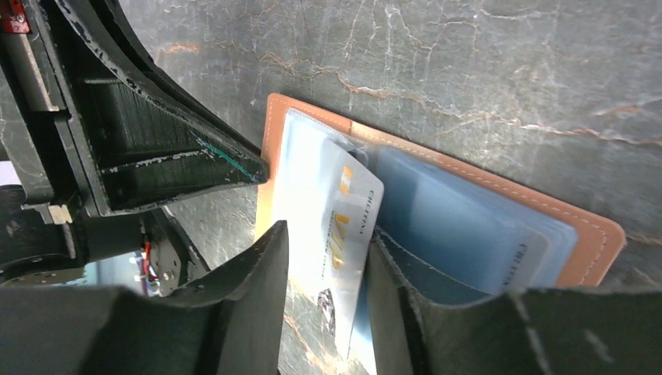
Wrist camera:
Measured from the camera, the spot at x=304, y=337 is 21 cm away.
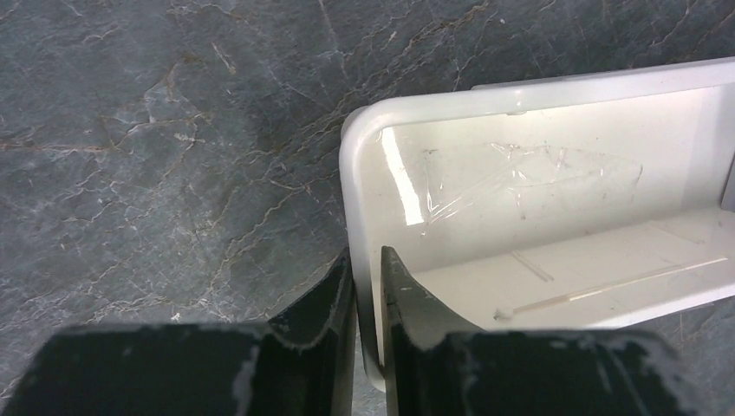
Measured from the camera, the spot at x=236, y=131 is 15 cm away.
